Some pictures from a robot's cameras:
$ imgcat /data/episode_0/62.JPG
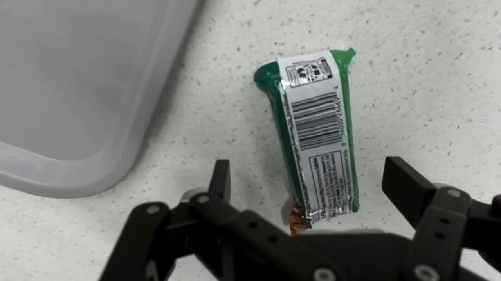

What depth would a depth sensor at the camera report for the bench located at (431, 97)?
17.8 cm
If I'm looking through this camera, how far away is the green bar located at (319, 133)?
16.4 cm
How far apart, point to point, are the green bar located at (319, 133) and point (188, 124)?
8.1 cm
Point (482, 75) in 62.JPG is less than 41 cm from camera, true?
yes
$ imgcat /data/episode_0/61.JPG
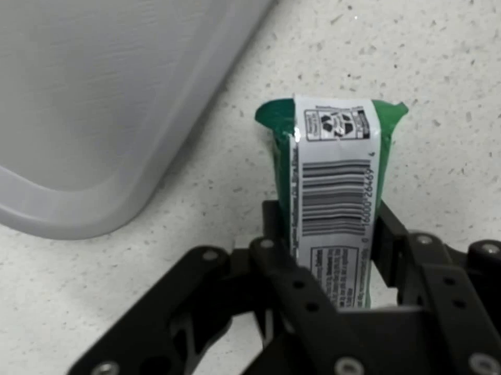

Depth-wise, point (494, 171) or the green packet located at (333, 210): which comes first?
the green packet located at (333, 210)
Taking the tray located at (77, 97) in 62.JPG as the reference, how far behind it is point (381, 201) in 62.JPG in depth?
4.9 cm
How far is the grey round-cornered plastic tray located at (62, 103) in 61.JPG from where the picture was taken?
17.7 cm
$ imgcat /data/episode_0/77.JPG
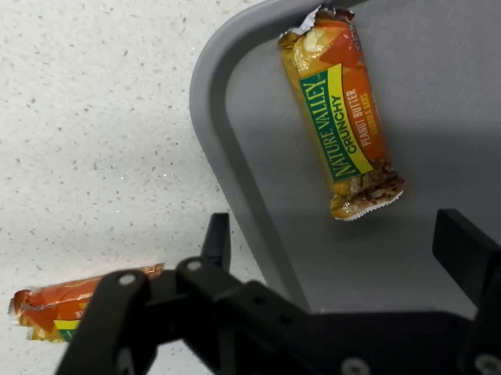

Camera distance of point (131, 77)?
23.2 cm
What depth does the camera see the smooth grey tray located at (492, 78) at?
23.6 cm
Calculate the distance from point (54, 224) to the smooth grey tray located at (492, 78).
30.5 cm
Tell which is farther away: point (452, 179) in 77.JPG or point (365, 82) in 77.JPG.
point (452, 179) in 77.JPG
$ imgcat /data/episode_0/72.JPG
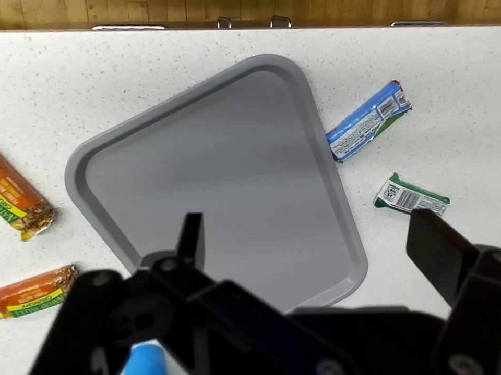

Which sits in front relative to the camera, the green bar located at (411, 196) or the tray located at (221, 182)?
the tray
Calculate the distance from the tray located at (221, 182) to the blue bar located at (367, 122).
20.1 cm
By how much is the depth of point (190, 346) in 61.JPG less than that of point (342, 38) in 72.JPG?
34.6 cm
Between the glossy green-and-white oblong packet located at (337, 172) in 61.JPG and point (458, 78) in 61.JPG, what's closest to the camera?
the glossy green-and-white oblong packet located at (337, 172) in 61.JPG
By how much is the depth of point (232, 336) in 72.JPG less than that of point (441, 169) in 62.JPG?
12.3 cm
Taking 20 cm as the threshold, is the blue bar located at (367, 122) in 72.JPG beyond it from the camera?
yes
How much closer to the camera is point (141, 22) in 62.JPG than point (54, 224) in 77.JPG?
11.7 cm
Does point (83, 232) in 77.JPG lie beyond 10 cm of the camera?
yes
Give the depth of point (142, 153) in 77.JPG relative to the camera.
25.0 cm
